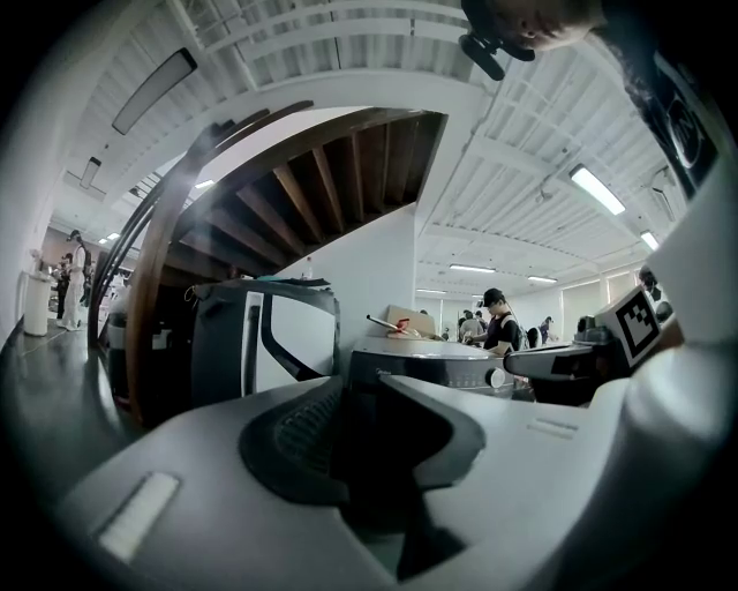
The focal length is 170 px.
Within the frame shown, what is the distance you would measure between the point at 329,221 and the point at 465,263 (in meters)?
3.845

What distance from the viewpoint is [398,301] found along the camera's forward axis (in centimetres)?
206.3

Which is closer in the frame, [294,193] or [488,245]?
[294,193]

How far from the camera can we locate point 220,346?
0.592 m

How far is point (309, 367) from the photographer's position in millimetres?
671

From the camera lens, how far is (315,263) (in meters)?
2.040

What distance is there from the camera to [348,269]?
6.744 ft

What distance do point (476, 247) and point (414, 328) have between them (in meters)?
2.769

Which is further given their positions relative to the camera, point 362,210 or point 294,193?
point 362,210

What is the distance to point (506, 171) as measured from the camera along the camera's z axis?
1.457 metres

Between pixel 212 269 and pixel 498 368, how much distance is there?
2.111 m

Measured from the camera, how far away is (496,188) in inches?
70.15

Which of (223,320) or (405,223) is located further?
(405,223)

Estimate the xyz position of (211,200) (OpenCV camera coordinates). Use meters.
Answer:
(-0.958, -0.588, 0.811)

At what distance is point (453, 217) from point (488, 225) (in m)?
0.732

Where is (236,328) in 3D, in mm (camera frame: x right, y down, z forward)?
(-518, 142, 614)

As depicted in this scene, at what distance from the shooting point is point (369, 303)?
2.034m

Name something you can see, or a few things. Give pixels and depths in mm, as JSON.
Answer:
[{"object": "wooden staircase", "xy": [336, 173], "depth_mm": 1305}]
